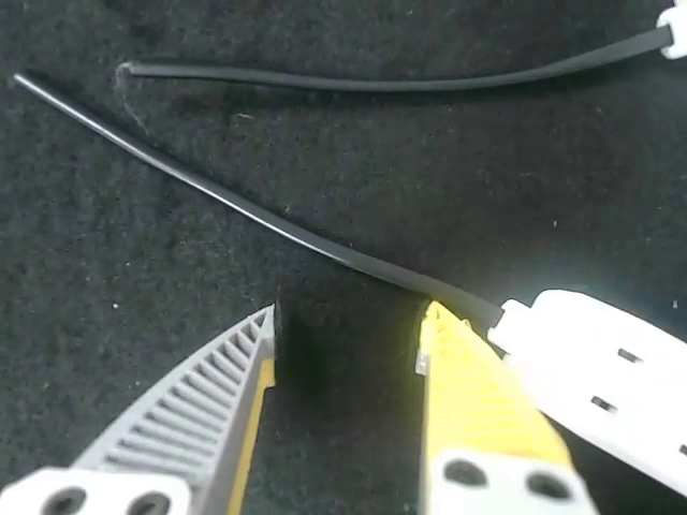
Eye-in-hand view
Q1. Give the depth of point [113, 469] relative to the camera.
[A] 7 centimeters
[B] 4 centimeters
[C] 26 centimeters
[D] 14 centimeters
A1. A

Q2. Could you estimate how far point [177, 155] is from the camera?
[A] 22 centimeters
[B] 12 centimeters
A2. B

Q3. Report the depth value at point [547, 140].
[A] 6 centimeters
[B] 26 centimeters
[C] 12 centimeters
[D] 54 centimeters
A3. C

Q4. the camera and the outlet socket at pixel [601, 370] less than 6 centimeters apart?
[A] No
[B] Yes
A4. A

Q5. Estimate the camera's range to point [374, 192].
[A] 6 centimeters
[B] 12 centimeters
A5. B

